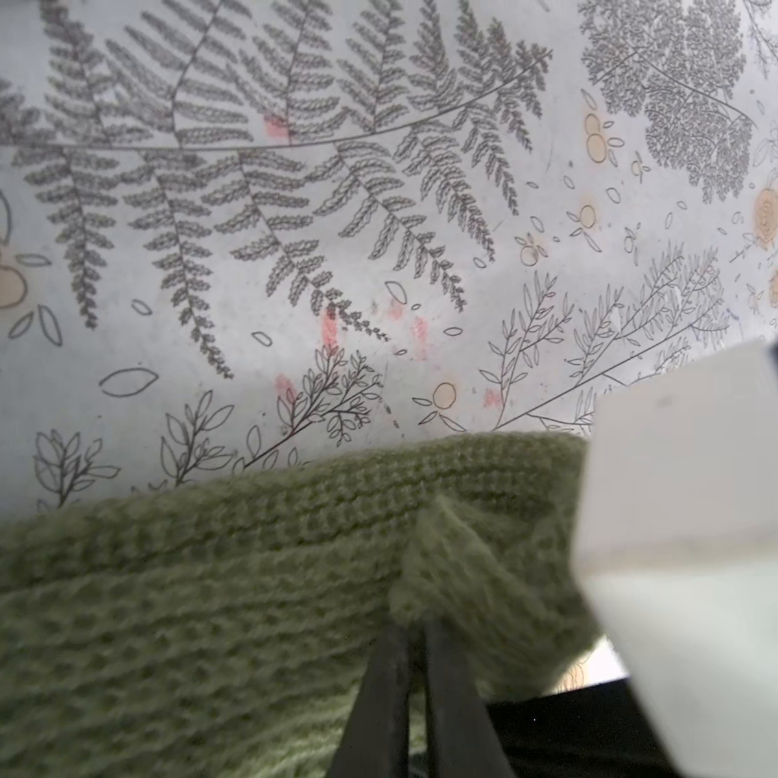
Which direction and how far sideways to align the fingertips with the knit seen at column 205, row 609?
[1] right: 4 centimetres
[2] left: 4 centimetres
[2] left: 4 centimetres
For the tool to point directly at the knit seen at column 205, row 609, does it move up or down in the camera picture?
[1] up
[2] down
[1] up
